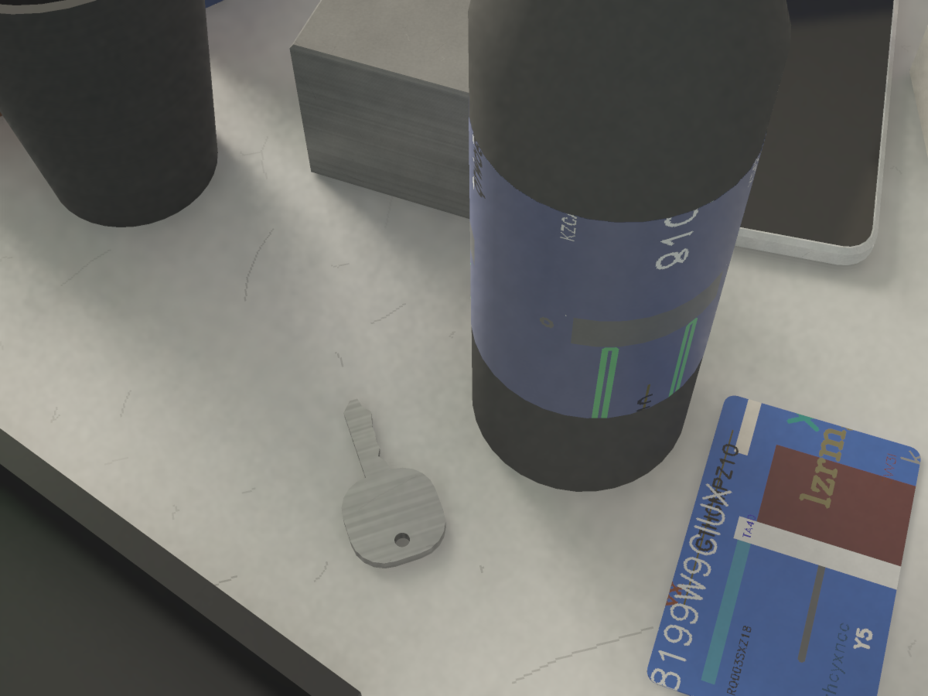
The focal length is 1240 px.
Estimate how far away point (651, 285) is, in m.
0.254
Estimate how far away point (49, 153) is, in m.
0.350
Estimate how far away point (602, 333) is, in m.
0.267
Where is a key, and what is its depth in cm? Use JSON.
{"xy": [388, 503], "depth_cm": 32.7}
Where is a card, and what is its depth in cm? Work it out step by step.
Position in the image: (787, 560)
Edge pixels: (685, 537), (895, 598)
Apparent span = √((895 − 685)² + (598 − 537)²) = 219 px
Real span ≈ 5.4 cm
Distance = focal length × real span ÷ apparent span = 1240 × 5.4 ÷ 219 = 30.6 cm
